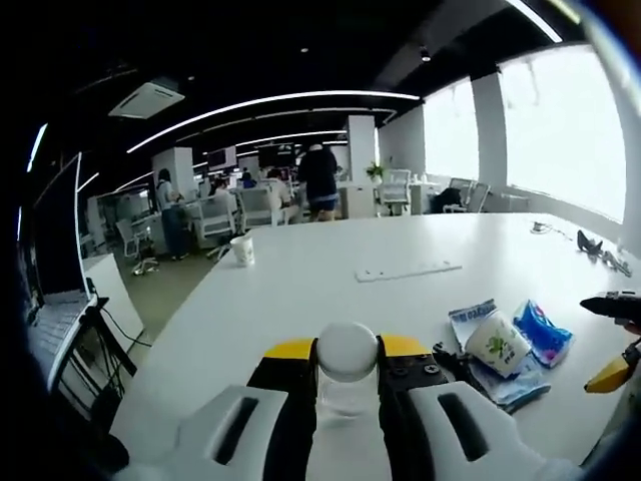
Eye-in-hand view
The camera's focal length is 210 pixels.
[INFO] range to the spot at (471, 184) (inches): 84.0
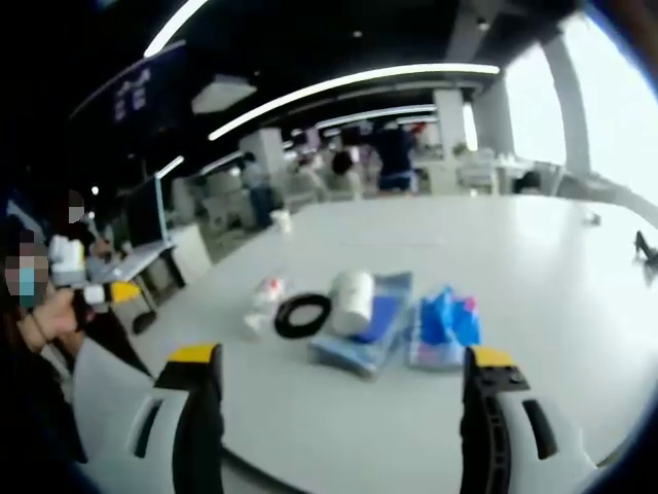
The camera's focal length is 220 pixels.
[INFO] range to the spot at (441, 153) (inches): 183.4
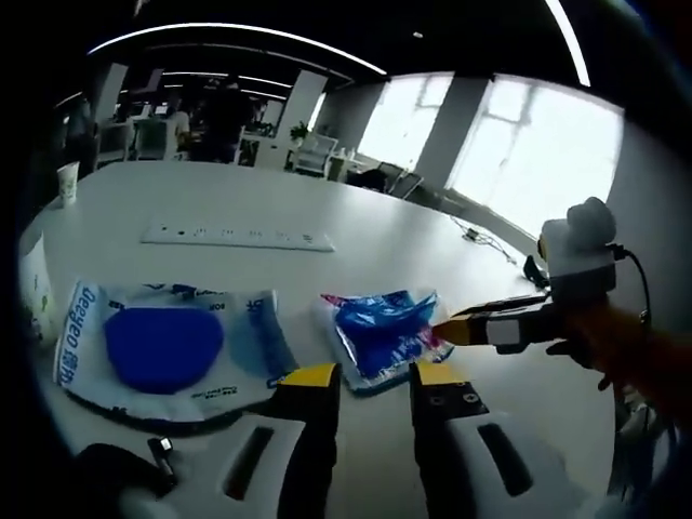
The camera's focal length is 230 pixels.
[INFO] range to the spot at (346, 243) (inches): 15.3
